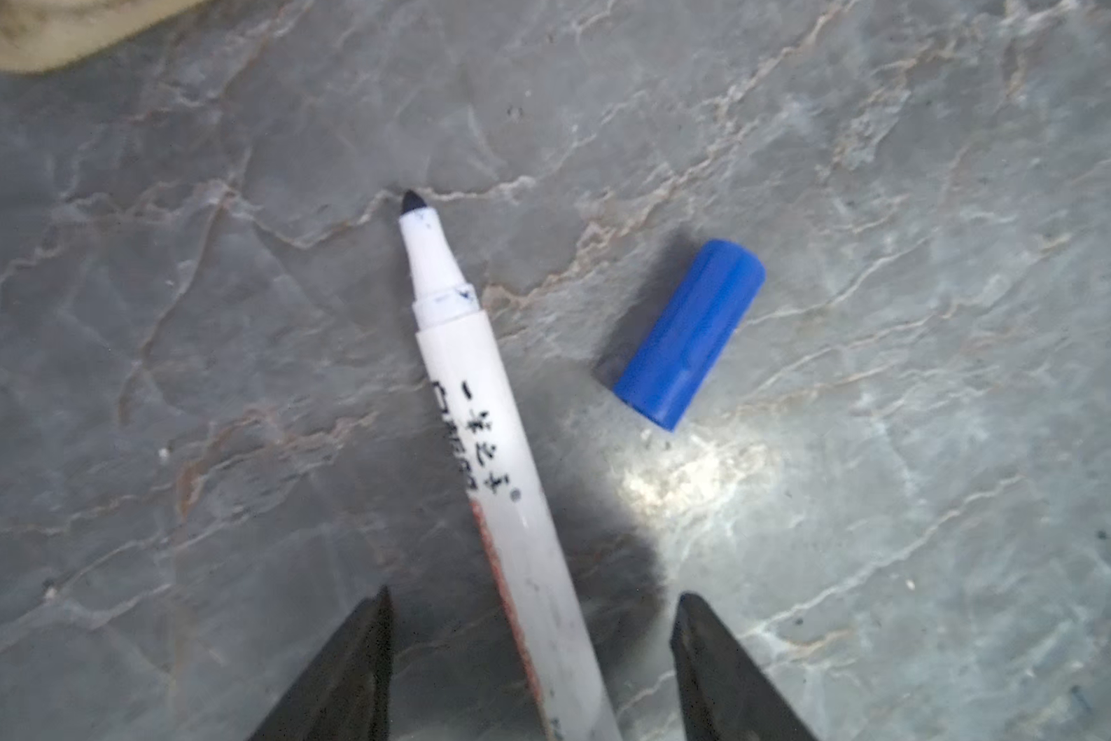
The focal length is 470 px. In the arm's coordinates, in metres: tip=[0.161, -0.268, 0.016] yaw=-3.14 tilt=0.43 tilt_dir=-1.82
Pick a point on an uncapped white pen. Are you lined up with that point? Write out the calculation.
Uncapped white pen: at (479, 419)
Going straight down, the gripper lands at: (517, 632)
Gap right in the image ≈ -0.008 m
Gap up in the image ≈ 0.042 m
Image right, in the arm's axes = (cos(yaw), sin(yaw)) = (cos(-3.14), sin(-3.14)) = (-1.000, -0.002)
Image up, in the arm's axes = (-sin(yaw), cos(yaw)) = (0.002, -1.000)
Move = gap right * image right + gap up * image up = -0.008 * (-1.000, -0.002) + 0.042 * (0.002, -1.000) = (0.008, -0.042) m
Target = tip + move = (0.161, -0.268) + (0.008, -0.042) = (0.169, -0.310) m
Length of the move = sqrt(0.008^2 + (-0.042)^2) = 0.043 m
Lined up (within 0.02 m)? 0.043 >= 0.02, so no
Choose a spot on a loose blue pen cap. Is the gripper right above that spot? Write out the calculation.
Loose blue pen cap: at (687, 335)
Going straight down, the gripper lands at: (517, 632)
Gap right in the image ≈ 0.031 m
Gap up in the image ≈ 0.055 m
Image right, in the arm's axes = (cos(yaw), sin(yaw)) = (cos(-3.14), sin(-3.14)) = (-1.000, -0.002)
Image up, in the arm's axes = (-sin(yaw), cos(yaw)) = (0.002, -1.000)
Move = gap right * image right + gap up * image up = 0.031 * (-1.000, -0.002) + 0.055 * (0.002, -1.000) = (-0.031, -0.055) m
Target = tip + move = (0.161, -0.268) + (-0.031, -0.055) = (0.130, -0.323) m
Length of the move = sqrt((-0.031)^2 + (-0.055)^2) = 0.063 m
Lined up (within 0.02 m)? 0.063 >= 0.02, so no
